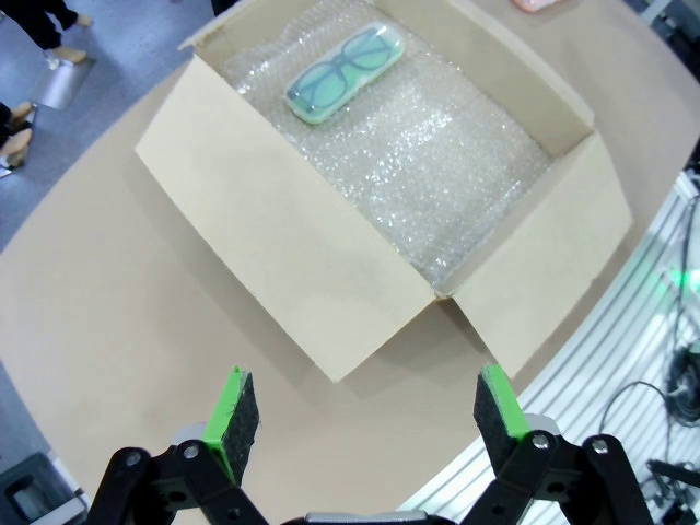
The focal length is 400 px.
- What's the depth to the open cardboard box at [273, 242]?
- The open cardboard box at [273, 242] sits about 0.355 m away.
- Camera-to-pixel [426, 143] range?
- Roughly 0.433 m.
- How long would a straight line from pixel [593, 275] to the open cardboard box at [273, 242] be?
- roughly 0.328 m
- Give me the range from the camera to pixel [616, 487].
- About 0.069 m.
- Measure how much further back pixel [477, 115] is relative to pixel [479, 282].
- by 0.123 m
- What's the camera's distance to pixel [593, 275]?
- Close to 0.366 m.
